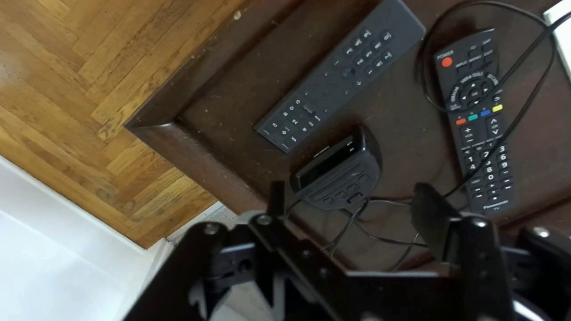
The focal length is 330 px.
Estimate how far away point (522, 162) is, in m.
0.361
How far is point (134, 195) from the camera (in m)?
1.364
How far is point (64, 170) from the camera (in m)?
1.300
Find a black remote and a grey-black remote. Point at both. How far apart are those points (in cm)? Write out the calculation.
Black remote: at (481, 134), depth ~ 31.4 cm
Grey-black remote: at (334, 84), depth ~ 29.4 cm
Offset across the image ~ 15.0 cm
Depth offset = 31.4 - 29.4 = 2.0 cm
Total distance = sqrt(offset across the image**2 + depth offset**2) = sqrt(15.0**2 + 2.0**2) = 15.1 cm
